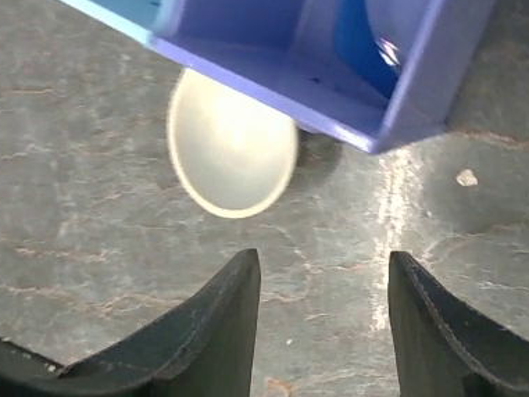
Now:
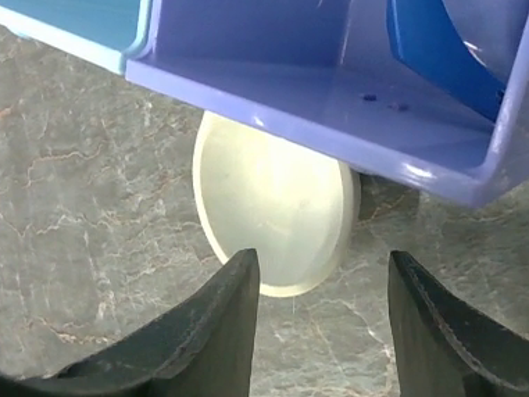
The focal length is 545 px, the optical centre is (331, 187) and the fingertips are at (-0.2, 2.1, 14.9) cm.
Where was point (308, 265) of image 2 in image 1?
[254, 197]
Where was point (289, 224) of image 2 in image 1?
[244, 165]
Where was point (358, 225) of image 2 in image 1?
[295, 170]
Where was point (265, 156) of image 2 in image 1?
[230, 109]
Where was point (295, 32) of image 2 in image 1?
[264, 21]
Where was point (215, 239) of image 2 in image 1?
[183, 175]
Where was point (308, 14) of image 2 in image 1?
[275, 8]
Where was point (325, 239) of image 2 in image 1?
[271, 178]
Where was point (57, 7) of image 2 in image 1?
out of view
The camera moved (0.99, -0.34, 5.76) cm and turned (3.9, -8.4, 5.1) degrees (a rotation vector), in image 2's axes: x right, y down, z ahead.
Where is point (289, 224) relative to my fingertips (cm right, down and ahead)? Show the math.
Same point in image 1: (244, 165)
Lens distortion: small
Without the rotation = (244, 165) rotated by (-3.9, 8.4, -5.1) degrees = (325, 206)
Shift in x = 325 - 289 = 36 px
Pixels from centre = 325 - 331 = -6 px
Depth = (focal length · move right - pixels from centre · move ahead) / shift = (545 · 0.99 - (-6) · 5.76) / 36 = (539.55 - (-34.56)) / 36 = 574.11 / 36 = 15.9 cm
Right of the camera = (x - centre x) · depth / focal length = (289 - 331) · 15.9 / 545 = -1.2 cm
Down from the camera = (y - centre y) · depth / focal length = (224 - 187) · 15.9 / 545 = 1.1 cm
From the fingertips = (right, down, depth) - fingertips = (-1.2, 1.1, 15.9) - (-0.2, 2.1, 14.9) = (-1.0, -1.0, 1.0) cm
Would closing now pinch that exact spot? maybe
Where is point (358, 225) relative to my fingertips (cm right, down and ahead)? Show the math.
Same point in image 1: (295, 170)
Lens distortion: small
Without the rotation = (295, 170) rotated by (-3.9, 8.4, -5.1) degrees = (375, 207)
Shift in y = 207 - 225 = -18 px
Pixels from centre = 207 - 187 = 20 px
Depth = (focal length · move down - pixels from centre · move ahead) / shift = (545 · (-0.34) - 20 · 5.76) / (-18) = (-185.3 - 115.2) / (-18) = -300.5 / (-18) = 16.7 cm
Right of the camera = (x - centre x) · depth / focal length = (358 - 331) · 16.7 / 545 = 0.8 cm
Down from the camera = (y - centre y) · depth / focal length = (225 - 187) · 16.7 / 545 = 1.2 cm
From the fingertips = (right, down, depth) - fingertips = (0.8, 1.2, 16.7) - (-0.2, 2.1, 14.9) = (1.0, -0.9, 1.8) cm
Would closing now pinch that exact spot? no
